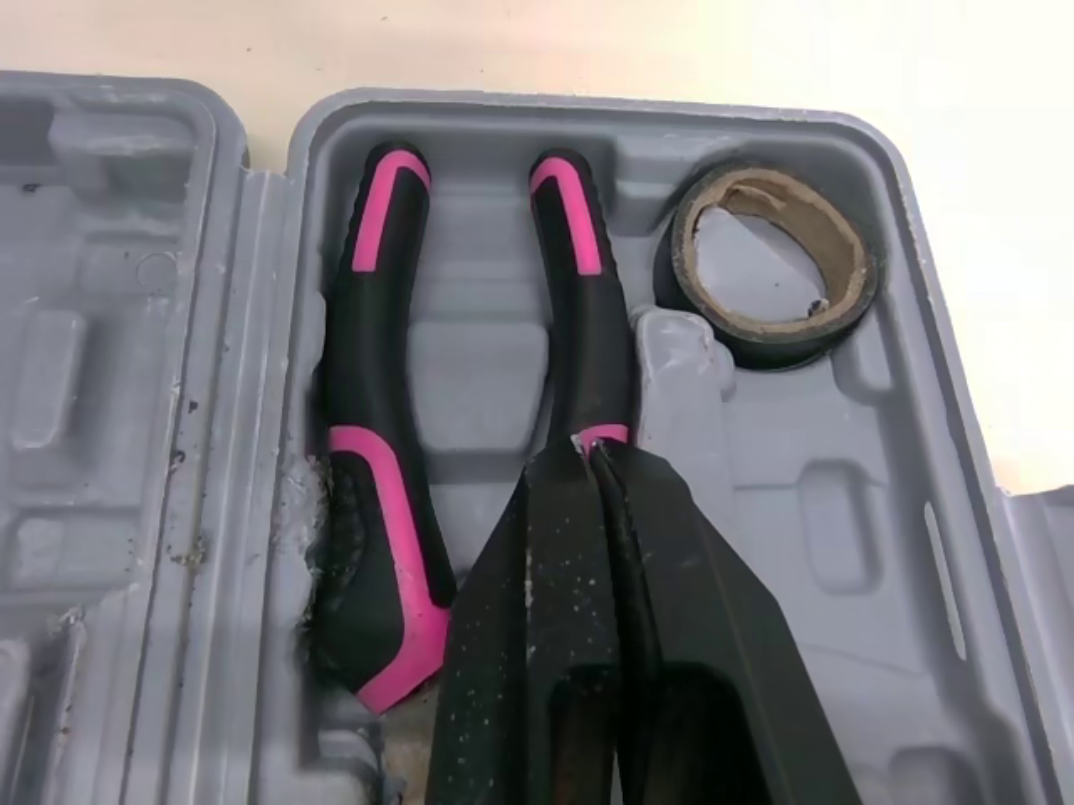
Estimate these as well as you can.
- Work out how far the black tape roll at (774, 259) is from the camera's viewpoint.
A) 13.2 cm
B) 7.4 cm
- A) 13.2 cm
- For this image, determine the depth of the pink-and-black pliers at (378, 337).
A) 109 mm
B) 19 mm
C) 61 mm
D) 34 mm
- A) 109 mm
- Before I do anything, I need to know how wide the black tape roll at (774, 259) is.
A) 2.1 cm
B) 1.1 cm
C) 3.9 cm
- C) 3.9 cm
